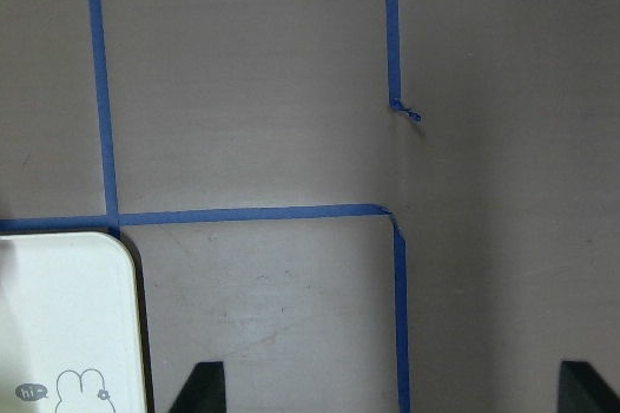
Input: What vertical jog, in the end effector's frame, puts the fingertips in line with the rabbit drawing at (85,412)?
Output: Down by 7.2 inches.
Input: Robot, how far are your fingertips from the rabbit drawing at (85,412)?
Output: 16.8 inches.
